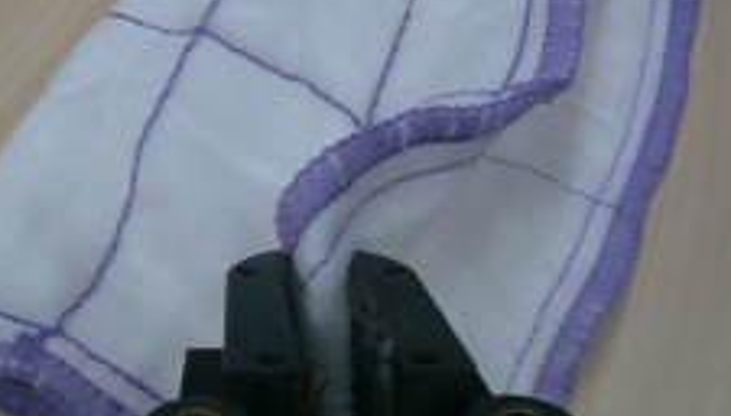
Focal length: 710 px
the depth at point (586, 11) (inches)?
Answer:
about 7.9 inches
Quick check: how far is point (43, 118) from point (696, 401) (inches)?
Answer:
about 5.9 inches
10 inches — is point (427, 63) closer than that to the camera?
Answer:
yes
Is it point (118, 37) or point (553, 229) that's farther from the camera?
Answer:
point (118, 37)
please estimate depth for point (43, 118)
Use inches.
Answer:
about 6.3 inches
